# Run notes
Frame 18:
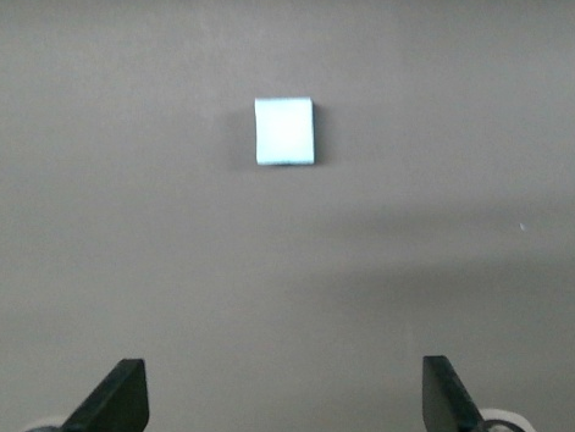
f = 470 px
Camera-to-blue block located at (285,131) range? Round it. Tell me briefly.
I'd estimate 48 cm.
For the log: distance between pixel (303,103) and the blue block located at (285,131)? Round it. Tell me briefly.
Close to 3 cm.
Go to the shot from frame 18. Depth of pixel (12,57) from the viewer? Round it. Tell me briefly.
That's 54 cm.
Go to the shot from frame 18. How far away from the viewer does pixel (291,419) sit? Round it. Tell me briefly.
60 cm from the camera.
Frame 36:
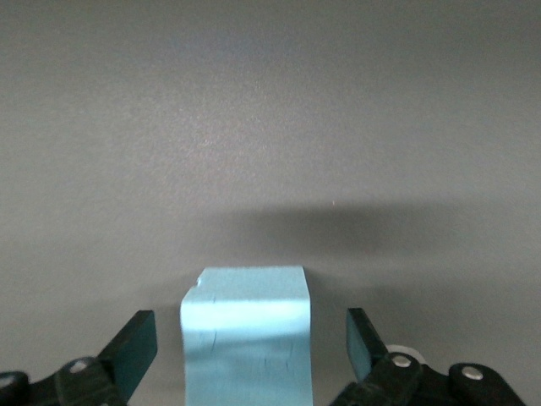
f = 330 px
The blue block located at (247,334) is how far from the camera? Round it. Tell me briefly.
Estimated at 14 cm.
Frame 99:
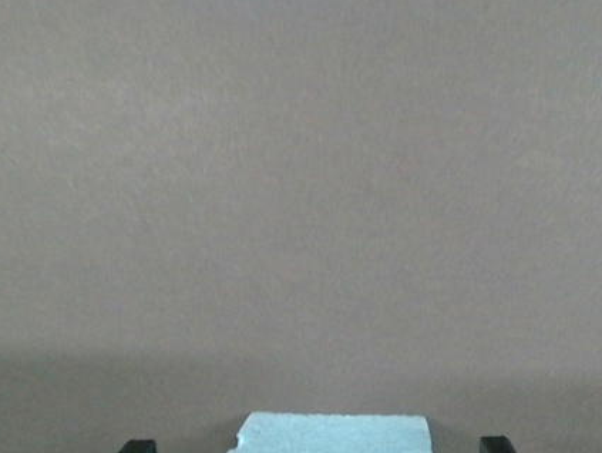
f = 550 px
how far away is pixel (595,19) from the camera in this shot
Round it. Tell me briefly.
It's roughly 18 cm from the lens.
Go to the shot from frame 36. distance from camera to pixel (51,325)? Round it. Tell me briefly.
I'd estimate 20 cm.
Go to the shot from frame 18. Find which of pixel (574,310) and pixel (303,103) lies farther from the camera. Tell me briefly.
Pixel (574,310) is farther.
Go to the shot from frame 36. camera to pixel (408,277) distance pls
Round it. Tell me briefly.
It's 19 cm away.
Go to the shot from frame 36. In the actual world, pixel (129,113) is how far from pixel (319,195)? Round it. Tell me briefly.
About 12 cm apart.
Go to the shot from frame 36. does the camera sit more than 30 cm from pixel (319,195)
No
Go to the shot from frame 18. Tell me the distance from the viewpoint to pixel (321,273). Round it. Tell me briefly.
Maybe 56 cm.
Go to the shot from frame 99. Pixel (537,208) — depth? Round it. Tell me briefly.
Approximately 17 cm.
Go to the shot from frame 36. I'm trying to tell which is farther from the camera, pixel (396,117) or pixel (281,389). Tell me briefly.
Pixel (396,117) is further.
